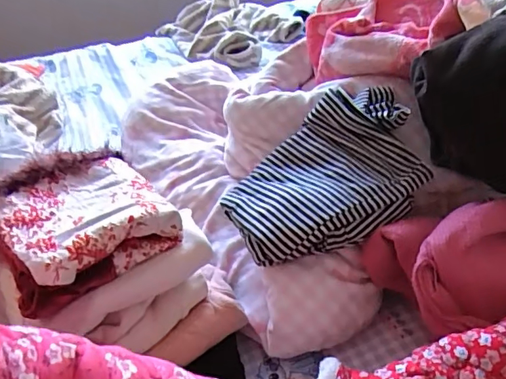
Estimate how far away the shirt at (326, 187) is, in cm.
71.2
